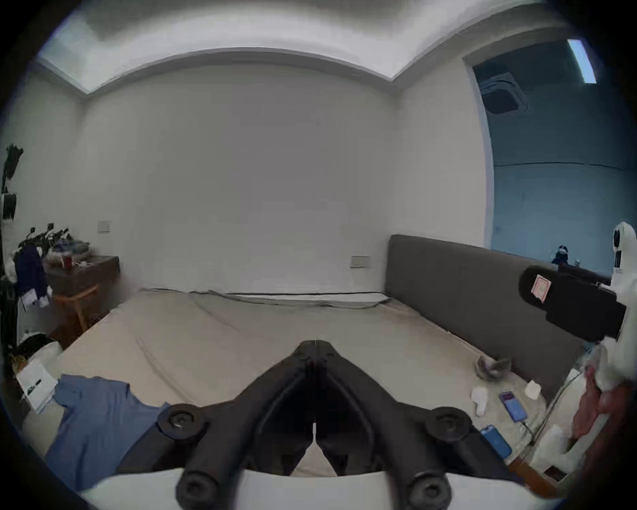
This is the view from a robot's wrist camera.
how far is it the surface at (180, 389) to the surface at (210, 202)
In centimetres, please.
about 114.8 cm
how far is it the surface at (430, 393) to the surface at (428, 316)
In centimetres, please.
about 67.1 cm
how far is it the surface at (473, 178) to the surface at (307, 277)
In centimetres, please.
about 131.5 cm
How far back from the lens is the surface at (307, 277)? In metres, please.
about 1.449 m
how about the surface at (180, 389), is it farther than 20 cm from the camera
yes
